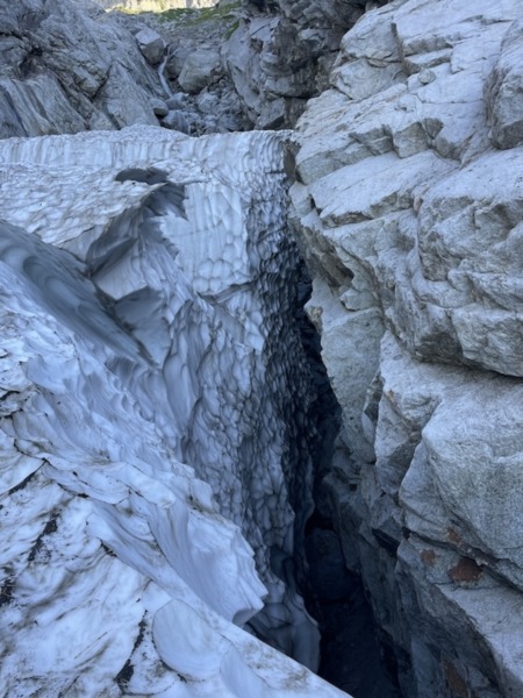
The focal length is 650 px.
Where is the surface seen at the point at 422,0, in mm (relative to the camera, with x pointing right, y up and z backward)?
(1891, 4090, -7613)

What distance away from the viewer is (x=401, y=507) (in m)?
4.52

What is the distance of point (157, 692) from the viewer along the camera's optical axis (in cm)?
176

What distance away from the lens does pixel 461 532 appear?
11.8 ft

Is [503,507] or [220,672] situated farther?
[503,507]

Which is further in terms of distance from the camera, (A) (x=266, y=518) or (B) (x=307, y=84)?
(B) (x=307, y=84)

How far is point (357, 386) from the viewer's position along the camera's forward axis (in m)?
5.34

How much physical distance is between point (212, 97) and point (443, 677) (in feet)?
60.1

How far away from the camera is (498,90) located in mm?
4035

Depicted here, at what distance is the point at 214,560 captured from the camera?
296cm

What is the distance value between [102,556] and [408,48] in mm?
6604

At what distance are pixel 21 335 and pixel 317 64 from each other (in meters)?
13.1

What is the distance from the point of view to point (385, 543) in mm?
5441

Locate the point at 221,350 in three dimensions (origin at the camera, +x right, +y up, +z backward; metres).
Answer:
(-0.40, -0.02, -6.48)

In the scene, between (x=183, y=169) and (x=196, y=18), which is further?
(x=196, y=18)

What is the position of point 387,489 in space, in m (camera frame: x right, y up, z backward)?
(0.86, -0.96, -4.43)

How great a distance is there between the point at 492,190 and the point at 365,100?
4222mm

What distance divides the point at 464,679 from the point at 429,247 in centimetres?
270

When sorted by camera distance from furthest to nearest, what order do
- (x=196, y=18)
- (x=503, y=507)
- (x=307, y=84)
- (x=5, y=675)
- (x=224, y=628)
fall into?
(x=196, y=18)
(x=307, y=84)
(x=503, y=507)
(x=224, y=628)
(x=5, y=675)

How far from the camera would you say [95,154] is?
816 centimetres

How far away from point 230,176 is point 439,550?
17.9 feet

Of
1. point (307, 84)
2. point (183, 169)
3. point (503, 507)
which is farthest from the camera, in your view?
point (307, 84)

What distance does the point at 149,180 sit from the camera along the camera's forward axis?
7270 millimetres
